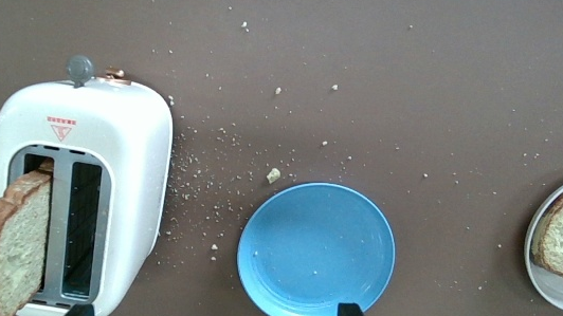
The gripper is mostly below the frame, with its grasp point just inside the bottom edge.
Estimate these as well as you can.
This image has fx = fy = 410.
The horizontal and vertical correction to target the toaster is 11 centimeters to the left and 7 centimeters up.
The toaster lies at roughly 34 centimeters from the camera.
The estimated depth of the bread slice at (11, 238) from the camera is 30 centimeters.
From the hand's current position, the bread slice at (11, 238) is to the left.
